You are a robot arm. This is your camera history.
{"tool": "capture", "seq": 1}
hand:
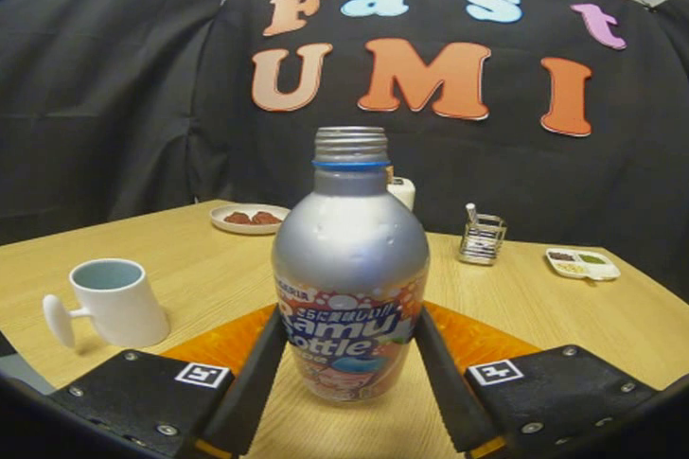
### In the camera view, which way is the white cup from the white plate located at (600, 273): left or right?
left

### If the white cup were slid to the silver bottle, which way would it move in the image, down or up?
up

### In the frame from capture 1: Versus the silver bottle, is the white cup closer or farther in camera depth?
farther

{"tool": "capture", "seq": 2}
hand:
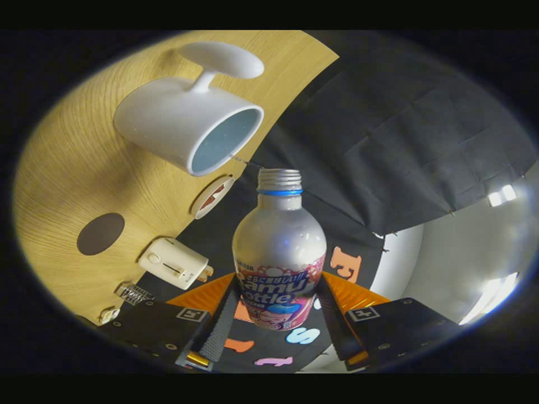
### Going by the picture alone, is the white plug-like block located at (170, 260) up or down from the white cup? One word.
down

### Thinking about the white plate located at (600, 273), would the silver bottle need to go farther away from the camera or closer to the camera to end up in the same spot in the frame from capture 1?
farther

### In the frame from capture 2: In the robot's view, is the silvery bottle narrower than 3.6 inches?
yes

